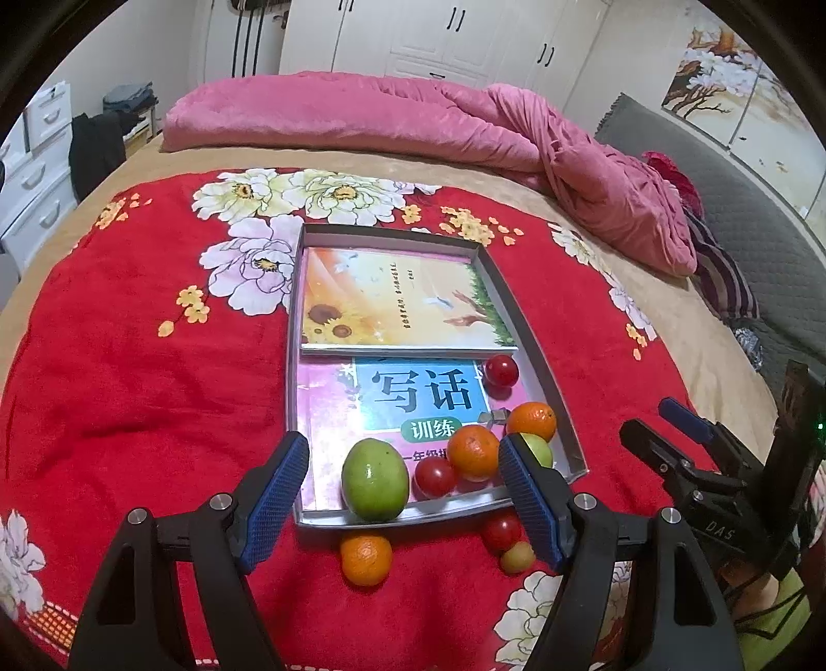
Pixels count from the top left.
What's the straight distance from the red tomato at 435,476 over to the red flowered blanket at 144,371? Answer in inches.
9.7 in.

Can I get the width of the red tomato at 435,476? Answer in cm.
2.7 cm.

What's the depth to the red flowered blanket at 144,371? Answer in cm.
19.9 cm.

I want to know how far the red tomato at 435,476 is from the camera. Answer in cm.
20.1 cm.

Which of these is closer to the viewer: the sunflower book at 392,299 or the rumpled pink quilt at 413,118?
The sunflower book.

